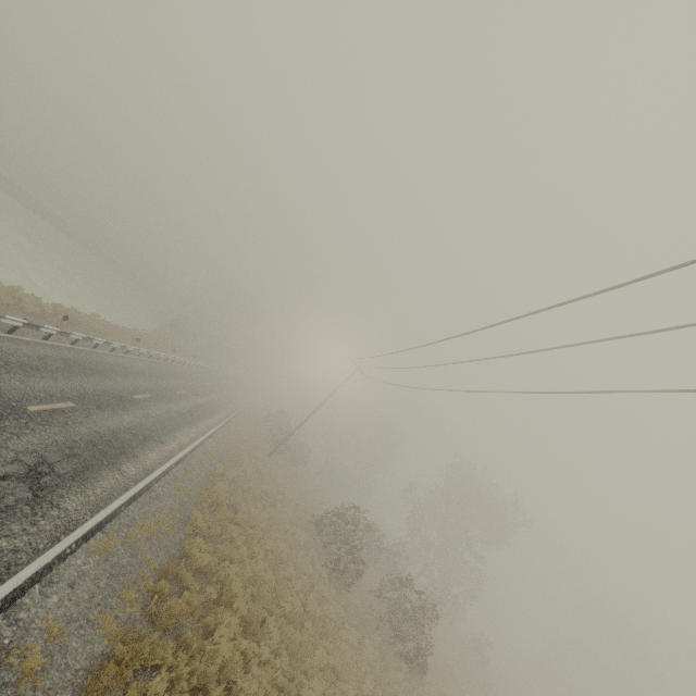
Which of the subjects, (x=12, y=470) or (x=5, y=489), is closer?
(x=5, y=489)

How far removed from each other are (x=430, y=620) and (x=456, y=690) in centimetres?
586

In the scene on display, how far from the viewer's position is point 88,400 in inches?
512

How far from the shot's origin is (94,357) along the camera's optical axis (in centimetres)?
1742

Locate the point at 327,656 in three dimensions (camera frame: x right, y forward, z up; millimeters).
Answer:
(-701, 12125, -10742)

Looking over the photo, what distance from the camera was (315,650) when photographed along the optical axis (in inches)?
461

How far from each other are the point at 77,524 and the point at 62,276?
3035 centimetres

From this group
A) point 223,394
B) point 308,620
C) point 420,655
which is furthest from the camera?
point 223,394

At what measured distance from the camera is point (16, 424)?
29.2ft

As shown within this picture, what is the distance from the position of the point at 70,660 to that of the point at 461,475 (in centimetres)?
3449

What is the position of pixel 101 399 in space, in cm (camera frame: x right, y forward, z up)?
(-987, 1394, -207)

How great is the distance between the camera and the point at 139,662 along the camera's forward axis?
6332mm

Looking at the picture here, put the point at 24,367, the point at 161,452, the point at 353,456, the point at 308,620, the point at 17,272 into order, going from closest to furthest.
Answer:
the point at 24,367 → the point at 308,620 → the point at 161,452 → the point at 17,272 → the point at 353,456

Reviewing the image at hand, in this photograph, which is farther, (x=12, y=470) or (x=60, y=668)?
(x=12, y=470)

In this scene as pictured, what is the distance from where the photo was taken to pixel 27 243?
99.1 ft

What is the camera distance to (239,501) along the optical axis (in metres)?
17.0

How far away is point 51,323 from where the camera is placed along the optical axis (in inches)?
679

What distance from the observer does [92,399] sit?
13.3m

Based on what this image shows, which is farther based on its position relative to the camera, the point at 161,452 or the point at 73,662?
the point at 161,452
